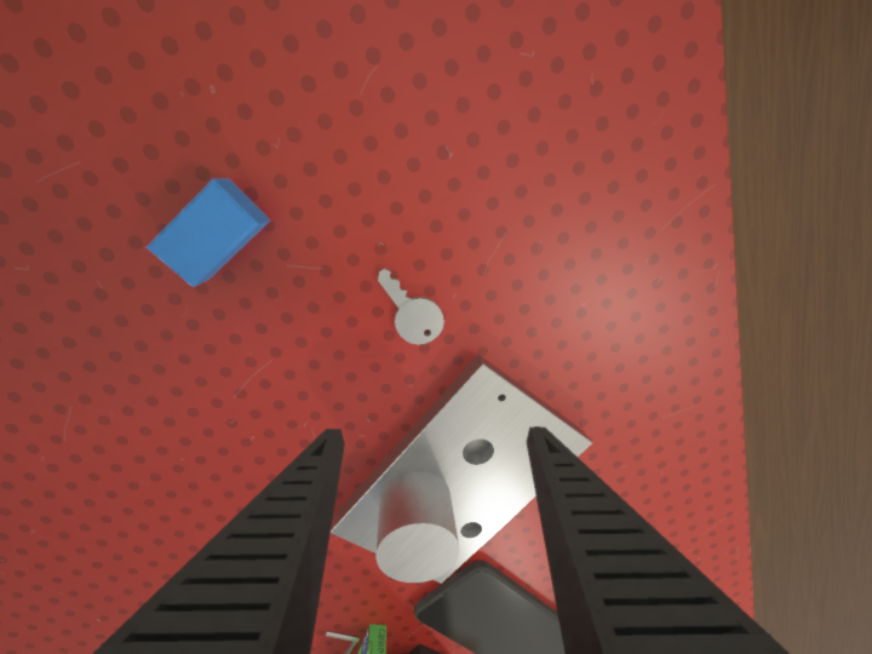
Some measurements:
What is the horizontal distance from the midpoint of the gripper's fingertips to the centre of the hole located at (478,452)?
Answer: 2.9 inches
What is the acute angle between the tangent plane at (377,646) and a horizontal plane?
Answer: 90°
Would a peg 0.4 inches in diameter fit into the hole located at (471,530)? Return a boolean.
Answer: true
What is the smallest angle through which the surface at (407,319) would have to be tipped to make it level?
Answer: 0°
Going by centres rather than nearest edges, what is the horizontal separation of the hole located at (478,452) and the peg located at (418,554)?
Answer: 1.9 inches
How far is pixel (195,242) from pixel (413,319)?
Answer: 3.9 inches
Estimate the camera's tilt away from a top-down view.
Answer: 22°
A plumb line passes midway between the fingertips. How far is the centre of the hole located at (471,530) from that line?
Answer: 5.2 inches
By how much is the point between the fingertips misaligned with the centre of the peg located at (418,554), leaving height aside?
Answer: 3.9 inches
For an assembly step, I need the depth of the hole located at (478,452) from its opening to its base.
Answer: 0.3 inches
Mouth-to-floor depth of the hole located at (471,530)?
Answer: 0.2 inches
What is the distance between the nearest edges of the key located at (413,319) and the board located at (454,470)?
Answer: 1.0 inches
